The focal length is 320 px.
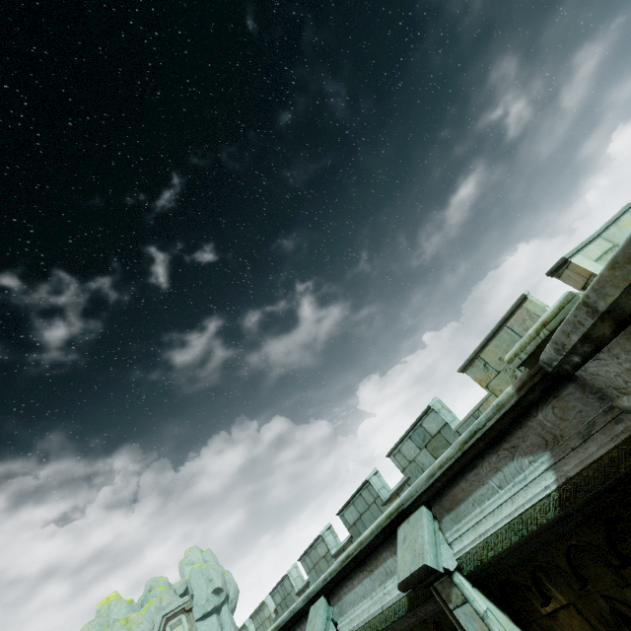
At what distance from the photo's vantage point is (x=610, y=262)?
1.80m

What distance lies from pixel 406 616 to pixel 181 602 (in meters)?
14.4

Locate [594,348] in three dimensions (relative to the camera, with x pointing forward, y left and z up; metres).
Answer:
(2.40, -2.12, -0.25)

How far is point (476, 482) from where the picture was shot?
413cm

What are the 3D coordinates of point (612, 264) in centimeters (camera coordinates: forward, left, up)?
(179, -169, 29)

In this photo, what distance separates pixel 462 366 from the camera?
7.72m

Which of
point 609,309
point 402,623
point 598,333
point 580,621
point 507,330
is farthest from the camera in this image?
point 507,330

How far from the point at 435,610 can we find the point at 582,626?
188 centimetres

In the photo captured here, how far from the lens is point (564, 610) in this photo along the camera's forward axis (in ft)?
11.8

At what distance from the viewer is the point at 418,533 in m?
4.37

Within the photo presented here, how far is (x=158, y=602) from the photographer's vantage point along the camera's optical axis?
30328mm

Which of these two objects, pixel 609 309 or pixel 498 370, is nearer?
pixel 609 309

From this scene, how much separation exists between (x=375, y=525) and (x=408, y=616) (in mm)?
1284

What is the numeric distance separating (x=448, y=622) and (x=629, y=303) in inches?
205

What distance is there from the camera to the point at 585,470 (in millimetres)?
3145

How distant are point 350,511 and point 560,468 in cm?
900

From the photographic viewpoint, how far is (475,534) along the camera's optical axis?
4.05 metres

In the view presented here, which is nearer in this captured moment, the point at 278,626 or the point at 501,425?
the point at 501,425

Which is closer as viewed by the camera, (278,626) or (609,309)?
(609,309)

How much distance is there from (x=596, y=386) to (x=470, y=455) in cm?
166

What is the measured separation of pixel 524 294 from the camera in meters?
6.71

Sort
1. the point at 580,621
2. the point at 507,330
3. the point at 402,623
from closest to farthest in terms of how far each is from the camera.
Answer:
the point at 580,621
the point at 402,623
the point at 507,330

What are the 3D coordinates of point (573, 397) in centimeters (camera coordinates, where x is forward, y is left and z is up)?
(336, -275, -88)
